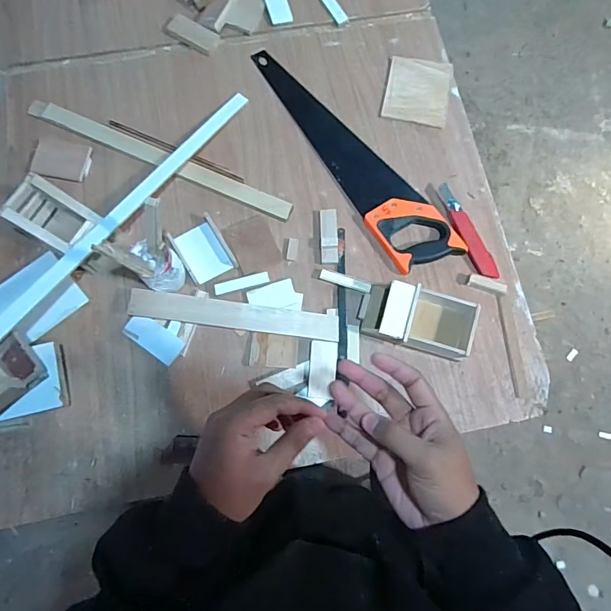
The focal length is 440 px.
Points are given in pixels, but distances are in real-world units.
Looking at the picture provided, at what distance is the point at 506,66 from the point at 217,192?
1.615 metres

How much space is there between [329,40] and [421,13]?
0.196 meters

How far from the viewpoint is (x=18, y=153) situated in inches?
30.45

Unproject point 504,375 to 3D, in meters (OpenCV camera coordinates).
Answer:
(0.318, 0.112, 0.699)

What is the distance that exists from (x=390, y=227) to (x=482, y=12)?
1.701 m

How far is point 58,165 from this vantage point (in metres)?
0.754

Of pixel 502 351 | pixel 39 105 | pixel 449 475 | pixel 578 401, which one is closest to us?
pixel 449 475

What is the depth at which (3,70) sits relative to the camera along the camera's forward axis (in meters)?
0.817

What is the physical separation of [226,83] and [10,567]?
1.479 metres

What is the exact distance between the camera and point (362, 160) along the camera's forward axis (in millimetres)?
779

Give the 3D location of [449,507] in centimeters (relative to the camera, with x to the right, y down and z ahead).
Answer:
(10.8, 15.2, 32.8)

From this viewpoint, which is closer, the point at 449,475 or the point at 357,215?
the point at 449,475

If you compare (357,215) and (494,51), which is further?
(494,51)

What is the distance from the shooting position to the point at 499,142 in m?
1.682

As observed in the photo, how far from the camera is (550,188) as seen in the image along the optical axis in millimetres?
1638

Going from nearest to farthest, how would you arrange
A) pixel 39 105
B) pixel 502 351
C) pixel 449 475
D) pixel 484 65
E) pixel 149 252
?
1. pixel 449 475
2. pixel 149 252
3. pixel 502 351
4. pixel 39 105
5. pixel 484 65

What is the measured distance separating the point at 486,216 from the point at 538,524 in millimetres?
1072

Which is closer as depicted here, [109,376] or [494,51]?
[109,376]

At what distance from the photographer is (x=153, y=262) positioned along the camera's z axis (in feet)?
2.084

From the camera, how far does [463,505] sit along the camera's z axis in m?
0.329

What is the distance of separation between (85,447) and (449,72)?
91.7 cm

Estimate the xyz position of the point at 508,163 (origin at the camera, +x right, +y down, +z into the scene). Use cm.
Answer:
(76.7, -53.7, 165.4)

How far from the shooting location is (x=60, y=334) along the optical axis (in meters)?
0.687
